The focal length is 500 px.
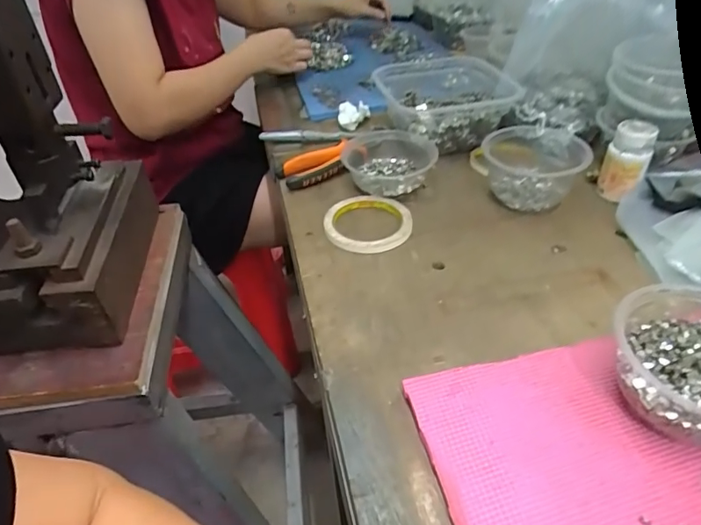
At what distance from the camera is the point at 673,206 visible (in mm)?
545

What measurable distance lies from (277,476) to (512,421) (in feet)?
2.588

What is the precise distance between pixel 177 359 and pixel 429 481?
0.927m

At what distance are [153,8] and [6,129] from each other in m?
0.388

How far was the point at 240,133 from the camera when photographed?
936mm

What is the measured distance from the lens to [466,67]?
75.9 centimetres

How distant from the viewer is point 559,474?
12.88 inches

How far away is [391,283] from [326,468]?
72.5 centimetres

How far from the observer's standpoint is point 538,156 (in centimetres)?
66.5

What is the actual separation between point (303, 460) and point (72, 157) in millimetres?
828

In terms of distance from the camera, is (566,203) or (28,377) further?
(566,203)

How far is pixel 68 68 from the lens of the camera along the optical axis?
30.73 inches

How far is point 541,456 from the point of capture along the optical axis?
33.7cm

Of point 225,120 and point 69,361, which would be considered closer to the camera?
point 69,361

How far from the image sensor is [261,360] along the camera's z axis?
0.881 meters

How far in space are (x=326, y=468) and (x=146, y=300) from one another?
686 mm

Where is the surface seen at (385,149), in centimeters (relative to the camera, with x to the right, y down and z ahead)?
(4.6, -15.0, 65.9)

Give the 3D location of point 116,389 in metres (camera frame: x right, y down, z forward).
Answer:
(-0.216, 0.117, 0.458)

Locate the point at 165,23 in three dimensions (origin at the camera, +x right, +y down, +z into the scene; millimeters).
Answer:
(-271, -351, 729)

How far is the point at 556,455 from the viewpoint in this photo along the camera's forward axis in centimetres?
33.7

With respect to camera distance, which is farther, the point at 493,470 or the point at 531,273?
the point at 531,273

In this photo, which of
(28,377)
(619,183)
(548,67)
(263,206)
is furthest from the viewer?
(263,206)

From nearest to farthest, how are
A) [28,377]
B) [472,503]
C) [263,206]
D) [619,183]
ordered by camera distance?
[472,503]
[28,377]
[619,183]
[263,206]
